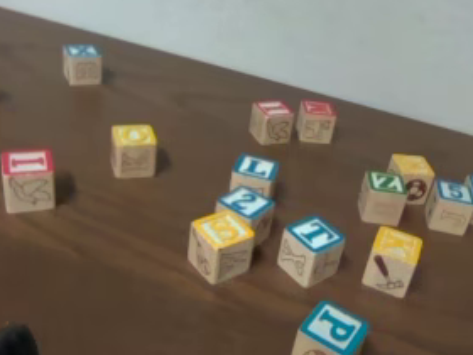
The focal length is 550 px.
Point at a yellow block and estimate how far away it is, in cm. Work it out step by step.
Position in the image: (397, 245)
Opposite edges: (377, 238), (420, 252)
Apparent span = sqrt((420 - 377)^2 + (252 - 238)^2) = 45 px
Physical span ≈ 3.0 cm
Depth = focal length * physical span / apparent span = 550 * 3.0 / 45 = 36.7 cm
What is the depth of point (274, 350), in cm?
30.9
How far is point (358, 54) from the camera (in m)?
0.604
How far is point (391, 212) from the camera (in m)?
0.429
